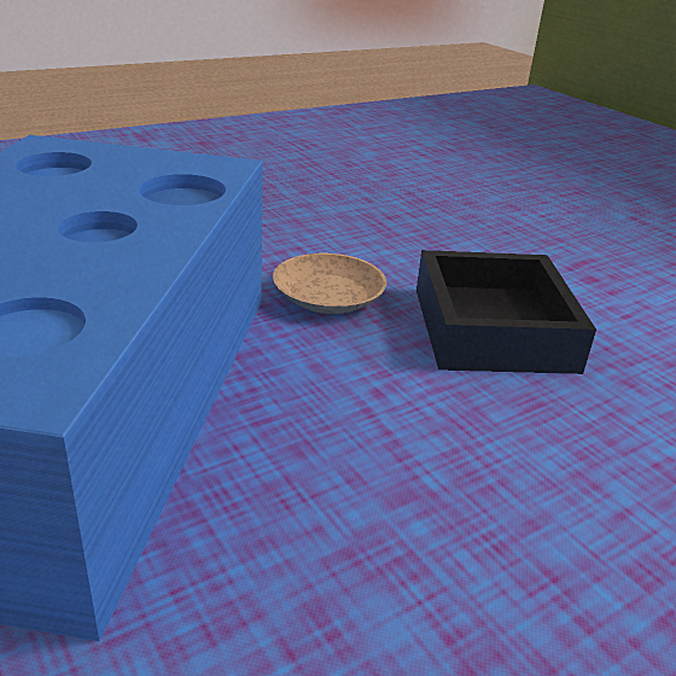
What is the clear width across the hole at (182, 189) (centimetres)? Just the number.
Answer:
3.6
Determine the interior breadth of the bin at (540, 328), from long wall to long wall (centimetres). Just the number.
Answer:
5.7
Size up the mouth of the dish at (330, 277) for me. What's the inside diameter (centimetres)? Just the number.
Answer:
5.8
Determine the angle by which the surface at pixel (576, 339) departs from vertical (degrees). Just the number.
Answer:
0
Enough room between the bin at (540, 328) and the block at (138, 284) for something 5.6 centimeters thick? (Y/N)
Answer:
Y
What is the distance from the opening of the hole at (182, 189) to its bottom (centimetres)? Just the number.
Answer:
0.7
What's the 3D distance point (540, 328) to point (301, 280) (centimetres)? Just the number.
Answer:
13.7
